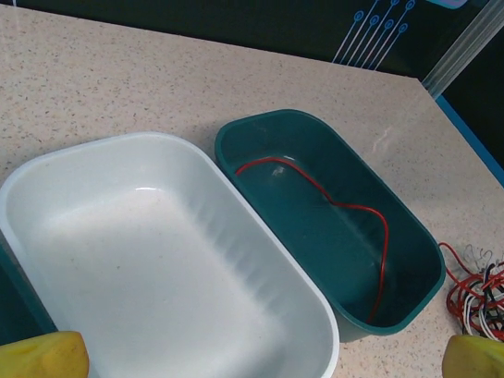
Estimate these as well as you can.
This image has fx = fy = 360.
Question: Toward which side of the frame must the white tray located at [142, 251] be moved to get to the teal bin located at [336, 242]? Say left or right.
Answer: right

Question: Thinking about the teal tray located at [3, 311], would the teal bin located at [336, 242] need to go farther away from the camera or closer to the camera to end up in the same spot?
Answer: closer

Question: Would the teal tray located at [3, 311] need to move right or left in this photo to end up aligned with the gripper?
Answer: right

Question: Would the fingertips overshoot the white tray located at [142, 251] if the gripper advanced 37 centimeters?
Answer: yes

